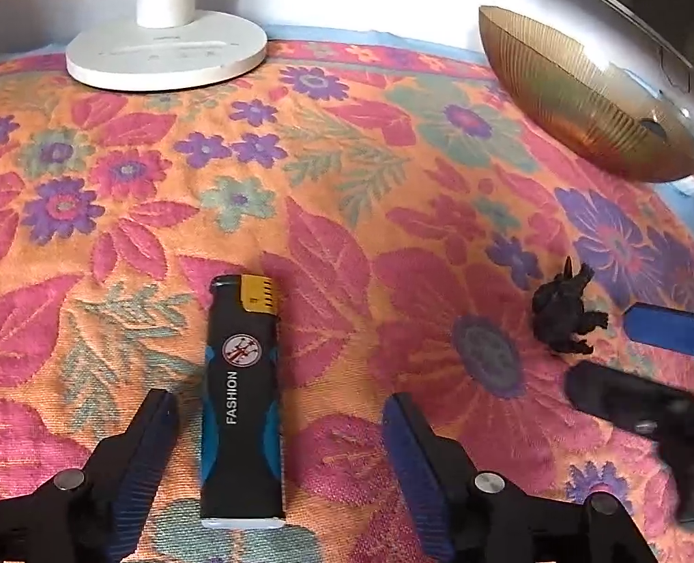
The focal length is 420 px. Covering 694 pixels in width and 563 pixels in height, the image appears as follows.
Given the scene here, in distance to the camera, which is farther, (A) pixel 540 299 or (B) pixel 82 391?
(A) pixel 540 299

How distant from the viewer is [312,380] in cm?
13.2

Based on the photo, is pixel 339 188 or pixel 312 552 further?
pixel 339 188

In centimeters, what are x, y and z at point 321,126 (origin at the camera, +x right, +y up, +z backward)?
(-1.3, 9.1, -23.5)

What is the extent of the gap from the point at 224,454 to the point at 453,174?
197mm

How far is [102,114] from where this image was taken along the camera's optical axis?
20.2cm

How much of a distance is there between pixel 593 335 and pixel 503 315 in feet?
0.18

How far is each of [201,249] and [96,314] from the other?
0.05 metres

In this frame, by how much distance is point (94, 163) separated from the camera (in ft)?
0.56

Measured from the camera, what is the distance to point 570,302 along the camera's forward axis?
0.16 metres

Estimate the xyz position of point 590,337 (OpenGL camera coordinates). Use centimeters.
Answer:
(12.1, -2.6, -18.0)

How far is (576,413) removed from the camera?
15.0 centimetres

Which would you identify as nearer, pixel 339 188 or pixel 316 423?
pixel 316 423

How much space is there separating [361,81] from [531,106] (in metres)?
0.14

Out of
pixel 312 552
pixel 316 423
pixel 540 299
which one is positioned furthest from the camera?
pixel 540 299

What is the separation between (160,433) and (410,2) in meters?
0.50

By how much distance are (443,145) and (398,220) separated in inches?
3.69

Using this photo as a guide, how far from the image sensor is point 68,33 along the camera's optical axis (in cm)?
29.5

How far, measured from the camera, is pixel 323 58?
1.010ft

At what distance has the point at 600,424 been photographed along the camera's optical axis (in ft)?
0.49

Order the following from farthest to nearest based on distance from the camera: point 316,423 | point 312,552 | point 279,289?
1. point 279,289
2. point 316,423
3. point 312,552

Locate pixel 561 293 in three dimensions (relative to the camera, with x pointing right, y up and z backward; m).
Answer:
(0.095, -0.005, -0.167)

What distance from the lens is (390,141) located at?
243mm
